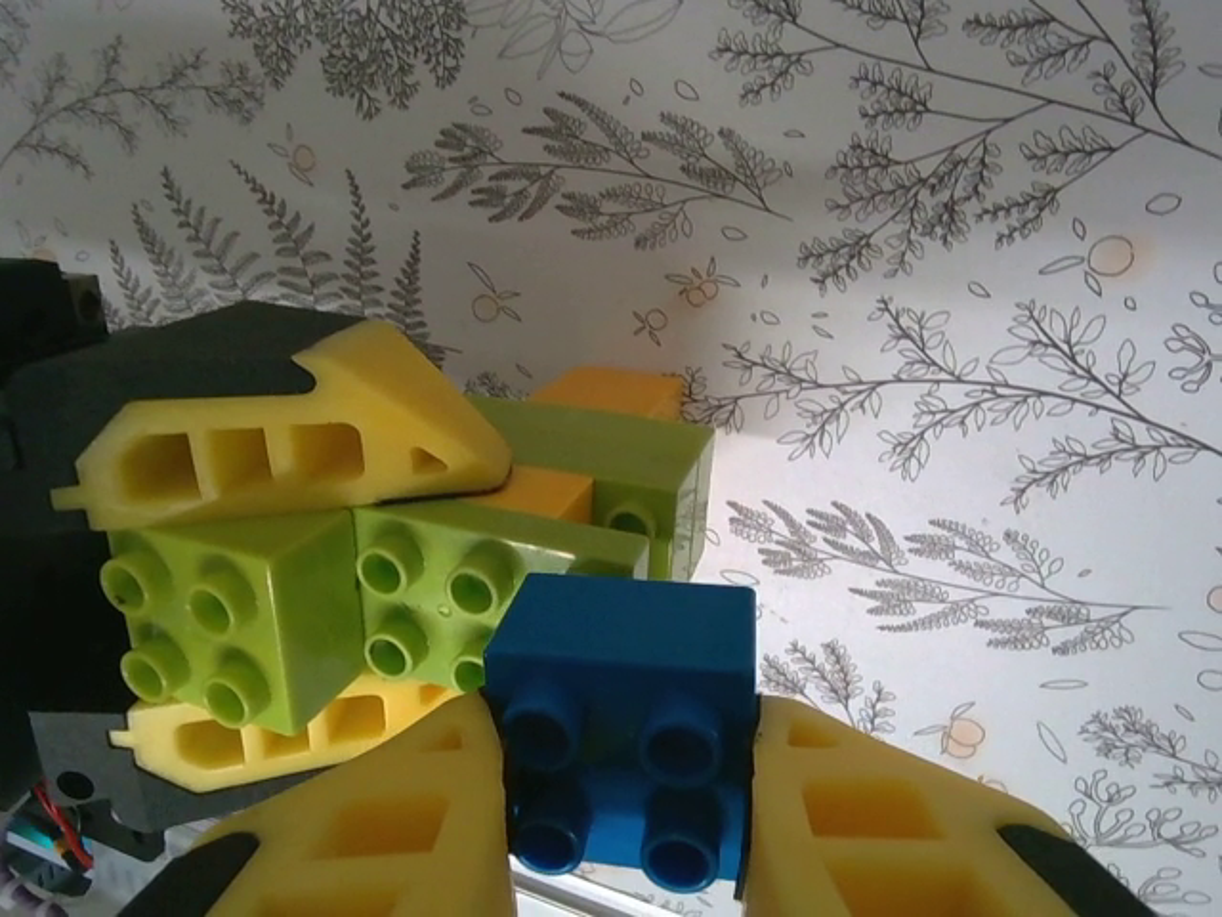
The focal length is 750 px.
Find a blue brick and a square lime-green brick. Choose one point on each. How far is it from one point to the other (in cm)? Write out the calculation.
Blue brick: at (621, 679), depth ≈ 8.3 cm
Square lime-green brick: at (239, 606), depth ≈ 10.6 cm
Offset in the image plane ≈ 5.5 cm
Depth offset = 10.6 − 8.3 = 2.3 cm
Total distance = √(offset in the image plane² + depth offset²) = √(5.5² + 2.3²) = 6.0 cm
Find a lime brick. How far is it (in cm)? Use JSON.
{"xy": [646, 463], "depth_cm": 14.4}
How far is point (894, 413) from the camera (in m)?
0.19
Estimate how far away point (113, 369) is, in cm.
10.4
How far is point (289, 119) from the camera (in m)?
0.22
